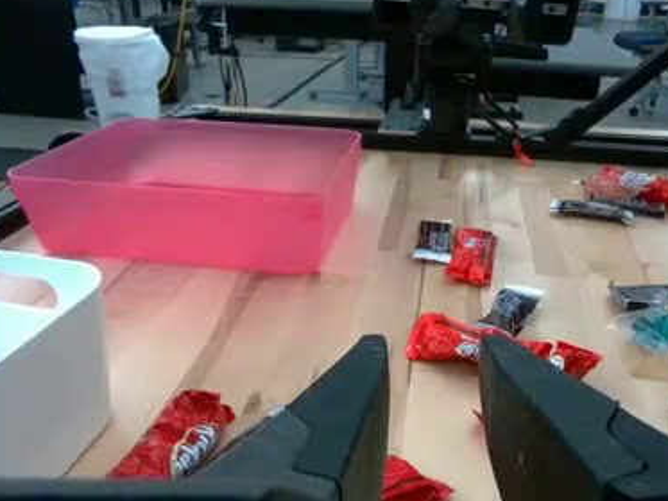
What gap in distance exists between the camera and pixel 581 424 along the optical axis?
2.65 inches

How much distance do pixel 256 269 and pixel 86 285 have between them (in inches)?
7.15

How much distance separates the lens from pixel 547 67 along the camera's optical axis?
0.955 m

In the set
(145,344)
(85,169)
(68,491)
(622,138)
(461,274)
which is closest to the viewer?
(68,491)

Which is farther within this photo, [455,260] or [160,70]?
[160,70]

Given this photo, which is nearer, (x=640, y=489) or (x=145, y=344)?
(x=640, y=489)

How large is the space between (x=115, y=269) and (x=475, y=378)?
29.0 centimetres

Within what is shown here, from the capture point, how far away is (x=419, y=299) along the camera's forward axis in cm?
41.5

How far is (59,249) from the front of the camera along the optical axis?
0.485 meters

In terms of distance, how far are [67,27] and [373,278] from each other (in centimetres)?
406.8

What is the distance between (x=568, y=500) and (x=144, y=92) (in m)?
3.951

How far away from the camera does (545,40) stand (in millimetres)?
518

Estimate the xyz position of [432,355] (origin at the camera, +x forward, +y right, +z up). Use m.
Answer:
(0.346, 0.060, -0.063)

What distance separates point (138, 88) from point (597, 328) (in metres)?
3.731

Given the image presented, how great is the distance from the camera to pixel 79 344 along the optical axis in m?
0.274

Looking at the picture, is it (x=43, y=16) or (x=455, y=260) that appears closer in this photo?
(x=455, y=260)

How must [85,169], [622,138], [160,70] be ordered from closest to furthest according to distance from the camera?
[85,169] → [622,138] → [160,70]

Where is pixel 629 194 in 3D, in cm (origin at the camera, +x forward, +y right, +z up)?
(56.9, 30.2, 5.8)

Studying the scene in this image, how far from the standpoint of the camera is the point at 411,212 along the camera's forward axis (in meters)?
0.557

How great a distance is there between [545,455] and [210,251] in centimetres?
40.3

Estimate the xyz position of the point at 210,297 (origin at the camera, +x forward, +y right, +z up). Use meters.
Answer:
(0.424, -0.087, -0.034)

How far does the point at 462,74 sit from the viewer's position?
67.8 cm

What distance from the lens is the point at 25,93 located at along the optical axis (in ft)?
13.443
